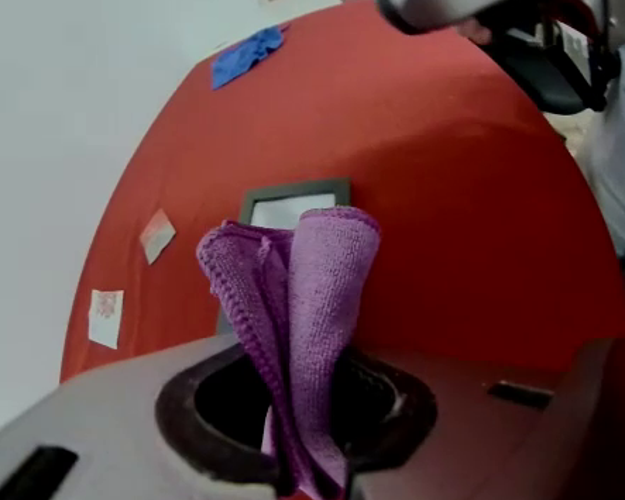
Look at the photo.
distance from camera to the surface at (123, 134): 38.2 centimeters
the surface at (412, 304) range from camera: 14.9 centimeters
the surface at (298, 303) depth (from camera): 8.1 centimeters
